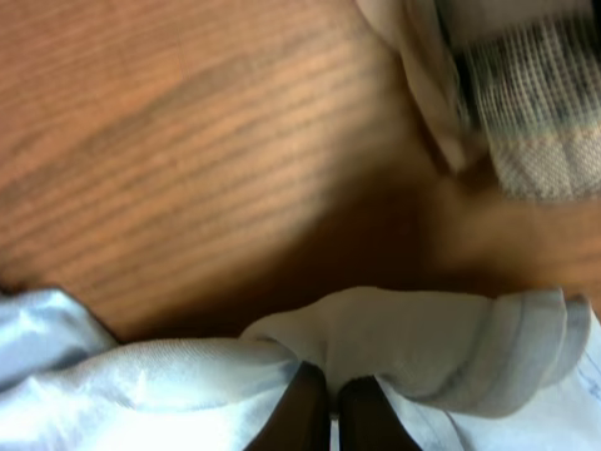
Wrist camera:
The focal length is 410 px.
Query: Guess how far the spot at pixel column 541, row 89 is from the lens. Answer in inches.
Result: 3.5 inches
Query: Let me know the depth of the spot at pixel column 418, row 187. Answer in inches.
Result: 6.7 inches
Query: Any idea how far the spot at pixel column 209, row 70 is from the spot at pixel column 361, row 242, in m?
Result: 0.098 meters
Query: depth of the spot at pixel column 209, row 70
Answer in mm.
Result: 175 millimeters
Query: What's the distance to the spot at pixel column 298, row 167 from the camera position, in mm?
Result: 178 millimeters
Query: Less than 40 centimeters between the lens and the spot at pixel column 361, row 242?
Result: Yes
